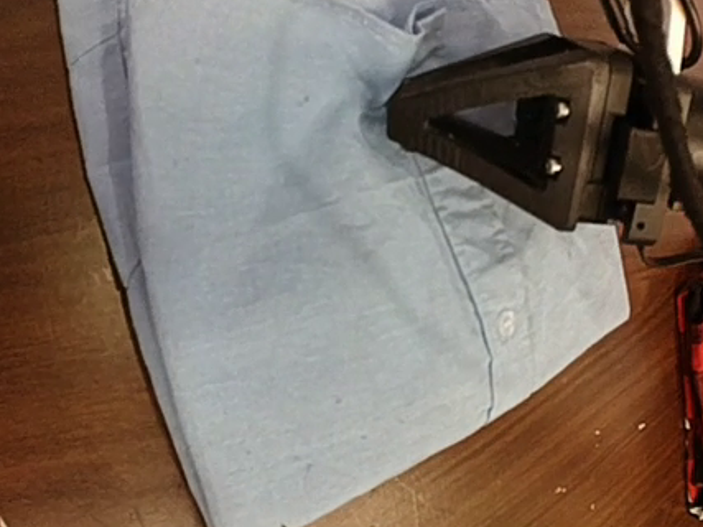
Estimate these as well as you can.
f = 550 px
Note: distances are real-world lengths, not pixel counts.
Between point (343, 130) and point (145, 121), the distance is 0.073 meters.
Seen from the camera, point (190, 401) lies at a depth of 0.175 meters.
Checking point (419, 508) against point (242, 218), the one with less depth is point (242, 218).
In this image, point (343, 130) is behind point (145, 121) by roughly 0.036 meters.
